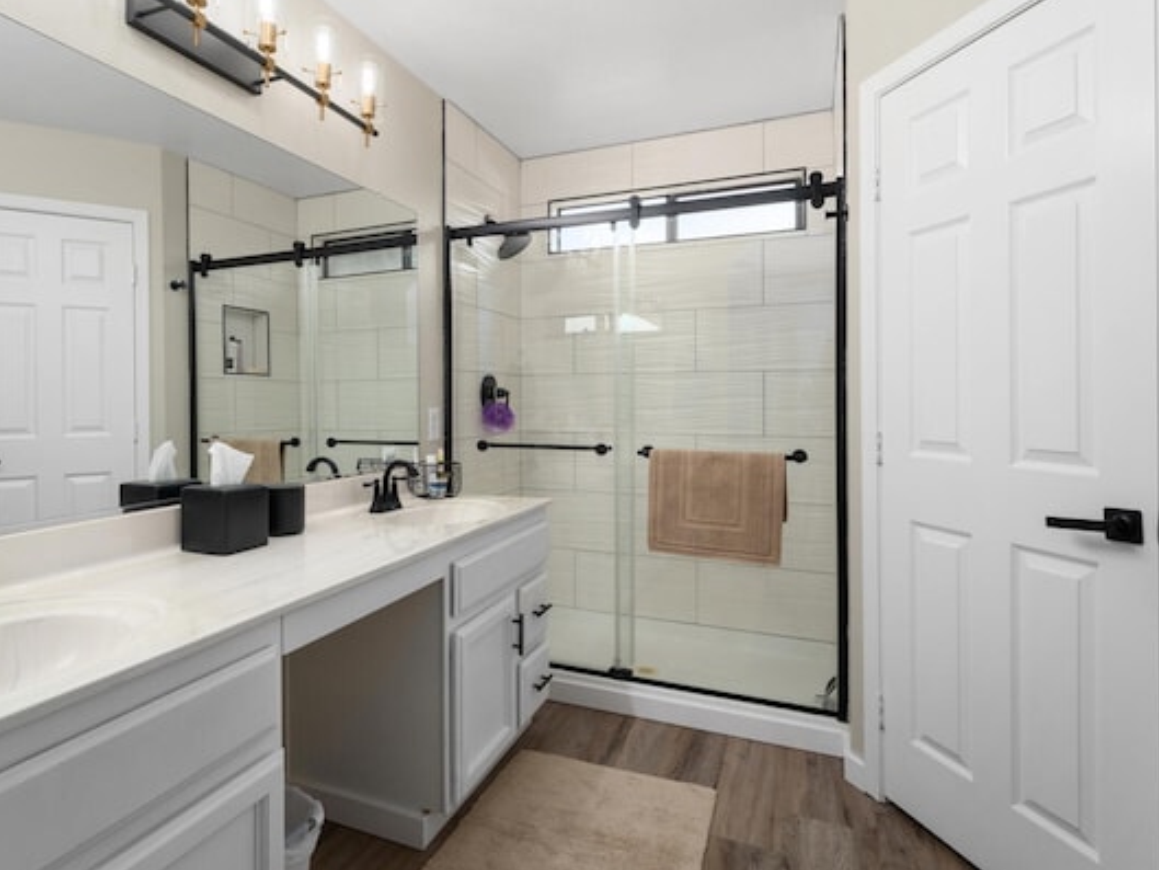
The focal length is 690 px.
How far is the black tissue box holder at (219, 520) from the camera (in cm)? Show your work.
Opposite edges: (179, 520), (268, 520)
True size ≈ 20.5 cm
Size in the image = 268 − 179 = 89 px
Distance from the camera = focal length × true size ÷ size in the image = 690 × 20.5 ÷ 89 = 158.9 cm
